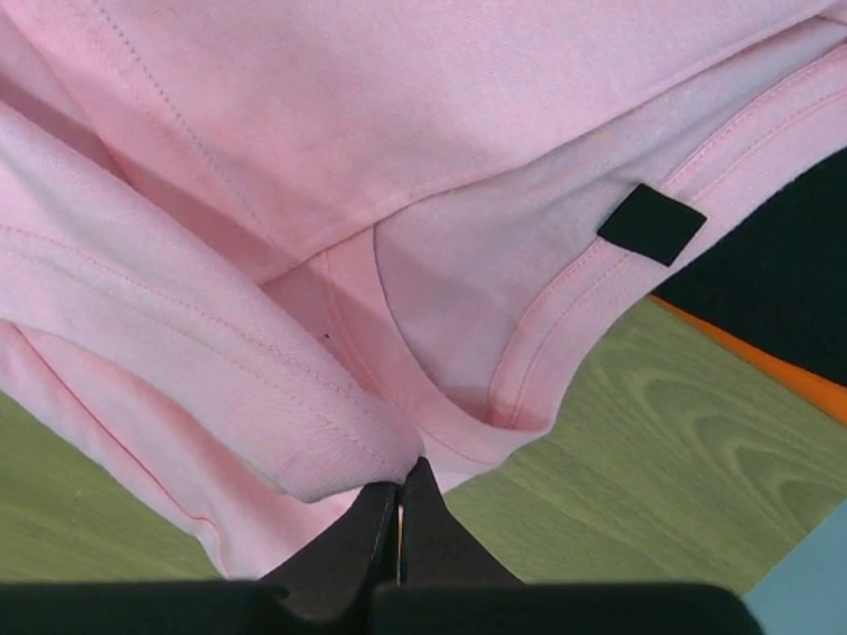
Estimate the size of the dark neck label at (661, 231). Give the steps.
Physical size ≈ 2.0 cm
Edge pixels: (616, 208), (686, 244)
Size in the image = √((686 - 616)² + (244 - 208)²) = 79 px
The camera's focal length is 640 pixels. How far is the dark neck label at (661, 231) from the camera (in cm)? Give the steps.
Distance from the camera = focal length × physical size / size in the image = 640 × 2.0 / 79 = 16.2 cm
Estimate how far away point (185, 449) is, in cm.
20.7
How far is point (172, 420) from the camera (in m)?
0.203
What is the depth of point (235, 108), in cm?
17.3
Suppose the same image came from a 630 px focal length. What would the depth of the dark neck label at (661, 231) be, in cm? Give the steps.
Distance from the camera = focal length × physical size / size in the image = 630 × 2.0 / 79 = 15.9 cm
